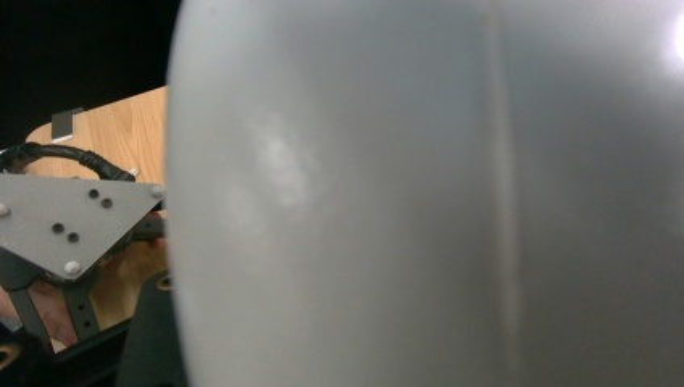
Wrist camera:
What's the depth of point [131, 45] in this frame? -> 1.030 m
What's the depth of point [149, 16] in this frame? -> 1.010 m
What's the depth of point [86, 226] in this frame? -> 0.170 m
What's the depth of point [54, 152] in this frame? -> 0.191 m
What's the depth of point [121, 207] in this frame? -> 0.180 m
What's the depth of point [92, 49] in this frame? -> 0.970 m
